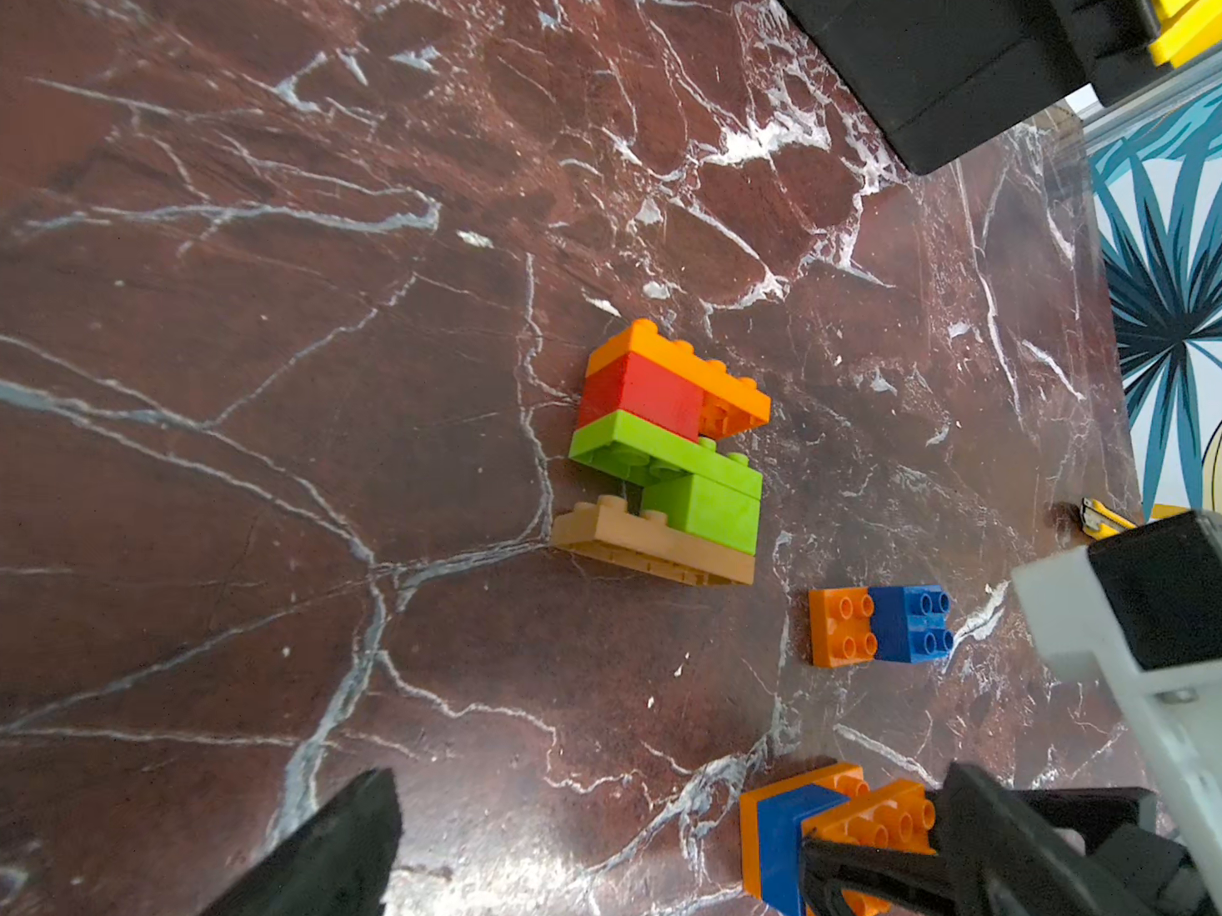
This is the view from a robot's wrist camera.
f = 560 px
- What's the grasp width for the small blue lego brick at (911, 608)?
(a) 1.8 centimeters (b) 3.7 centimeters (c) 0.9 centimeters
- b
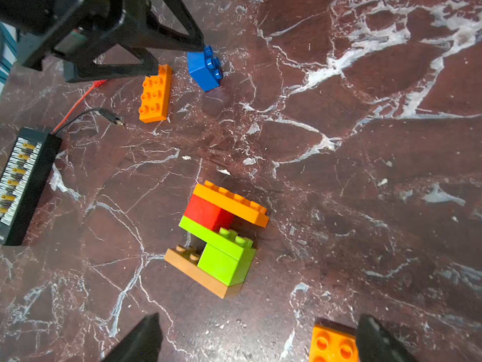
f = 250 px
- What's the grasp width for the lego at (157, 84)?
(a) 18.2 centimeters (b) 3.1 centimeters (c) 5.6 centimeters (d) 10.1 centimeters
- b
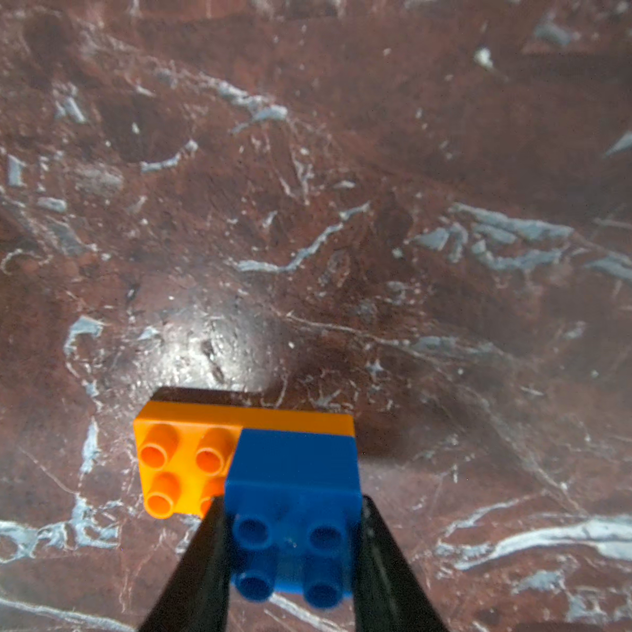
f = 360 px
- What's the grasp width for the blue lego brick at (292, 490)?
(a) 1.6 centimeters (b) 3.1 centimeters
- b
